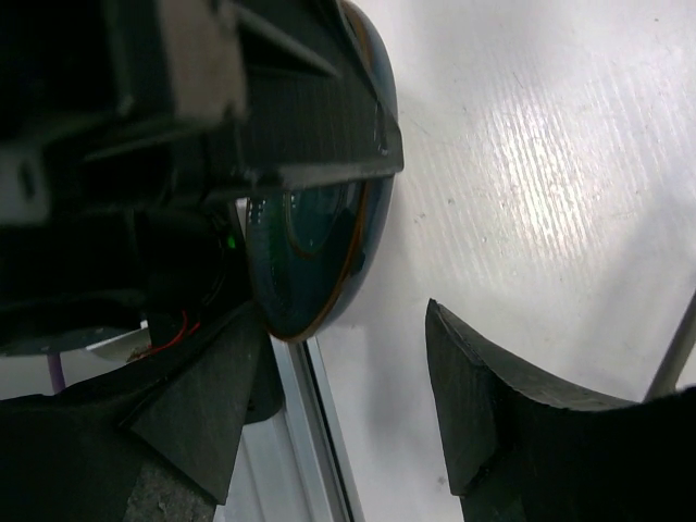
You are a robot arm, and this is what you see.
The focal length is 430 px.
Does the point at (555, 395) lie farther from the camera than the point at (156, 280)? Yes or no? No
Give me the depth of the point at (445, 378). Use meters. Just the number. 0.111
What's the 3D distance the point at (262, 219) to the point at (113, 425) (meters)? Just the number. 0.150
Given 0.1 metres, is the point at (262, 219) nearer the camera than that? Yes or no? No
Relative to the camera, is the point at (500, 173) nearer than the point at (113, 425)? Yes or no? No
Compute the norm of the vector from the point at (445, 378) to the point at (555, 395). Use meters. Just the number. 0.044
